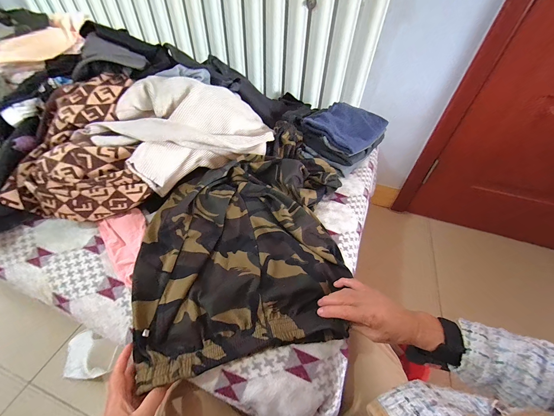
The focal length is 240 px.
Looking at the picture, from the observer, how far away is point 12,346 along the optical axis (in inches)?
29.57

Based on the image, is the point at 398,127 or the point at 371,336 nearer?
the point at 371,336

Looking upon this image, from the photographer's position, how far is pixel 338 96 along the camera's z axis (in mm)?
950

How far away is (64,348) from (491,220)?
1861 millimetres

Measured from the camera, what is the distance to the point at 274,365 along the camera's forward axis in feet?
1.230

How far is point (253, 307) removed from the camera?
404 millimetres

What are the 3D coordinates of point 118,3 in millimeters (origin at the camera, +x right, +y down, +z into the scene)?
(-679, -874, 1016)

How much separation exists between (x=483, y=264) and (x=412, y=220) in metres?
0.512

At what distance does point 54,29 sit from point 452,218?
208.8 cm

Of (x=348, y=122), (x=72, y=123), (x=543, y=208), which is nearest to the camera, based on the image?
(x=72, y=123)

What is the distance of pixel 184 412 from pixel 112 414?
10.6cm

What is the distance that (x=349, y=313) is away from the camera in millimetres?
371

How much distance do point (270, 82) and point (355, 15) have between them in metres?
0.380

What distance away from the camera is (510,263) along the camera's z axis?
4.252 feet

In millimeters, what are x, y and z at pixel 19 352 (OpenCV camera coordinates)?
(-802, 450, 740)

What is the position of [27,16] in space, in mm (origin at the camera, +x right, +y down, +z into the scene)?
(-1063, -815, 1013)

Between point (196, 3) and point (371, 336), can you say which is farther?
point (196, 3)

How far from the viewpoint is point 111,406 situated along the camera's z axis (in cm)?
31.1

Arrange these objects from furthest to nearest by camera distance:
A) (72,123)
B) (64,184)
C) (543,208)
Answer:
(543,208)
(72,123)
(64,184)

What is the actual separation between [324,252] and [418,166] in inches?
34.17

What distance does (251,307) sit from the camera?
404mm

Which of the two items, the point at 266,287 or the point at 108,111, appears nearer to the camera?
the point at 266,287

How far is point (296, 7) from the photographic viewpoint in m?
0.813
